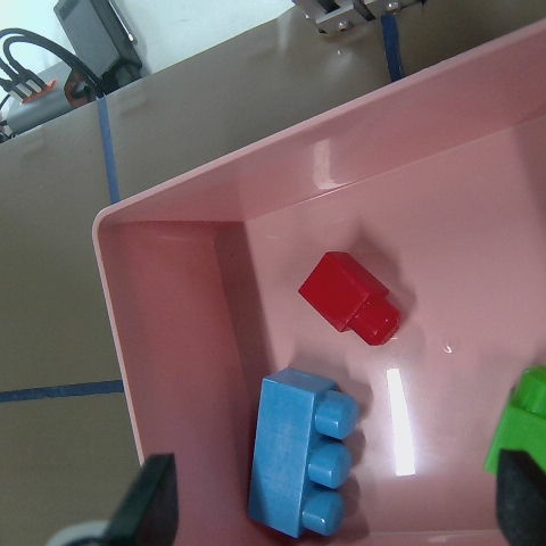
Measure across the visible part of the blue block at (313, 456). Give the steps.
Actual span ≈ 6.2 cm
Endpoints: (254, 447), (350, 462)
Span in the image = sqrt((350 - 254)^2 + (462 - 447)^2) = 97 px
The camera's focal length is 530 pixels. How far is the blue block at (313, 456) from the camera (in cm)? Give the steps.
Distance from the camera = focal length * actual span / span in the image = 530 * 6.2 / 97 = 33.9 cm
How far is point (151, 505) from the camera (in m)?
0.122
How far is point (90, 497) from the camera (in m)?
0.463
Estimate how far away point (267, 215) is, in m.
0.364
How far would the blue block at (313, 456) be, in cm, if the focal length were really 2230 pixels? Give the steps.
Distance from the camera = focal length * actual span / span in the image = 2230 * 6.2 / 97 = 142.5 cm
